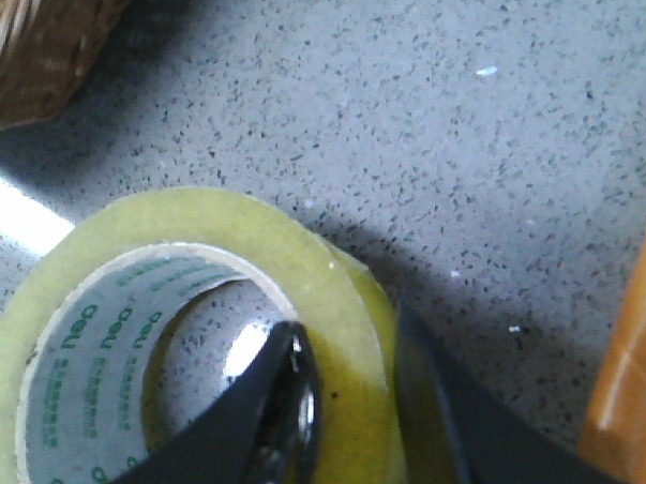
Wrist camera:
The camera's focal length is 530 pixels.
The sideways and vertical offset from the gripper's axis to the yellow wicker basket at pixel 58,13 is 100 millimetres to the left and 71 millimetres up.
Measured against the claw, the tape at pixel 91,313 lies left.
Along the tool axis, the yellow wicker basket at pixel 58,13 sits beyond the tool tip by 96 millimetres.
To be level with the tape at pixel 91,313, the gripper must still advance 19 millimetres.
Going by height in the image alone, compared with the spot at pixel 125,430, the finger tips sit higher.
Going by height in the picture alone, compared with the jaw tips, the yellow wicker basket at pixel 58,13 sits higher.
